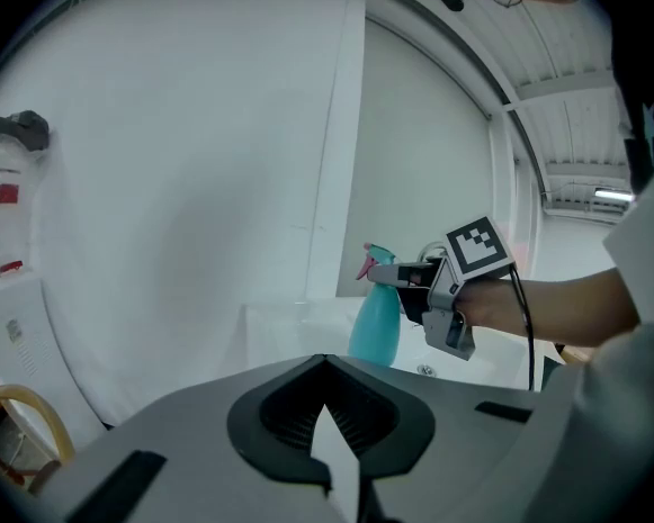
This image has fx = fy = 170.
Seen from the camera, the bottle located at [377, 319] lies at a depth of 25 cm.
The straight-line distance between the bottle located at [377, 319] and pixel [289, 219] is 31 cm.
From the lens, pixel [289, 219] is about 42 cm away.
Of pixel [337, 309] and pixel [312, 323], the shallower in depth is pixel [312, 323].
